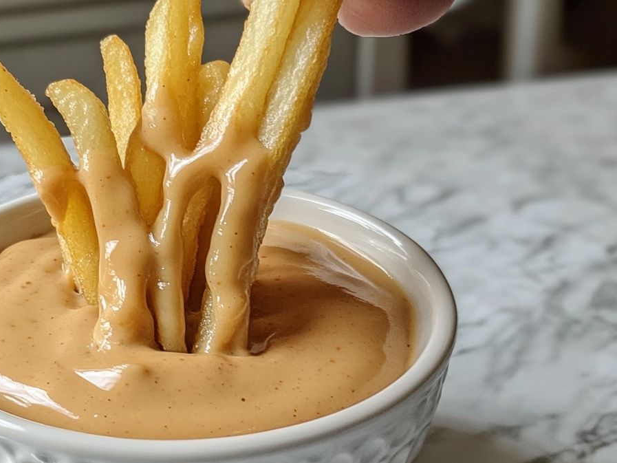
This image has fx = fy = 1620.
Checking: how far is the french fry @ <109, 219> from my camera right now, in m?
0.344m
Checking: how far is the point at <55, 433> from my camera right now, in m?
0.312m
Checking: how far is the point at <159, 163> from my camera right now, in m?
0.351m
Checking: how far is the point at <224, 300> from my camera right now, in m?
0.345m
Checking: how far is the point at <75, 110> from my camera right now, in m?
0.344m
